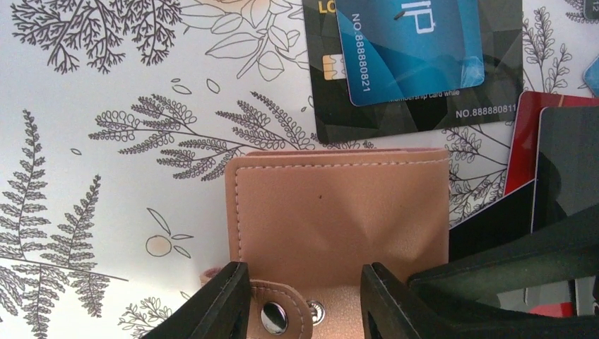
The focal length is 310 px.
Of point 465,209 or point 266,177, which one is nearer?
point 266,177

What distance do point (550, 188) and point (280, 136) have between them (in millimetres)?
116

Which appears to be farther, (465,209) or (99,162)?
(465,209)

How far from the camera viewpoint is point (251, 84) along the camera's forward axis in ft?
0.34

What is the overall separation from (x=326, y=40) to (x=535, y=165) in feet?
0.33

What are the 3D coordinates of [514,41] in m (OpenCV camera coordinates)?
(0.083, -0.050, 0.118)

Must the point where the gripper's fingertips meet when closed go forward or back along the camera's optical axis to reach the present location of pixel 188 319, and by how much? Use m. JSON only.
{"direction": "back", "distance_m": 0.034}

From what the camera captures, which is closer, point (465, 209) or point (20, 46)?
point (20, 46)

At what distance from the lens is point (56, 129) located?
0.317ft

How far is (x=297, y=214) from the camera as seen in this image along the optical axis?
3.73 inches

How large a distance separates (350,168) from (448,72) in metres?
0.06

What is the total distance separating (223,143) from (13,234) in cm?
7.3

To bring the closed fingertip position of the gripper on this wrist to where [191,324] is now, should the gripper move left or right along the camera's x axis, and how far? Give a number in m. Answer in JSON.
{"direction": "left", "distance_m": 0.023}

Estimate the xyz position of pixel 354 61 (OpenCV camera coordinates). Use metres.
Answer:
(0.019, -0.038, 0.108)

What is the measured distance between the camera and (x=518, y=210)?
5.02 inches

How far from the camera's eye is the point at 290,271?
97 millimetres

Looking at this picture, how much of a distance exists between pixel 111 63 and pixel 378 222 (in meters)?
0.10

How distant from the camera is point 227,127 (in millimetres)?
105

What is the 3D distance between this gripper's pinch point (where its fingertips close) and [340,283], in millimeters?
12

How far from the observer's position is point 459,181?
12.2 centimetres

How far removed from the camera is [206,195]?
10.7cm

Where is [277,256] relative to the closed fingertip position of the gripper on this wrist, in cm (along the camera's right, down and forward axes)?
(-0.9, -0.7, 0.1)

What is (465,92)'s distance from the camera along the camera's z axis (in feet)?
0.38

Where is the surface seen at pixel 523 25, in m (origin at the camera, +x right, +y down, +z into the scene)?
(0.087, -0.056, 0.118)

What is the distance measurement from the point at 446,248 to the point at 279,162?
0.06 meters
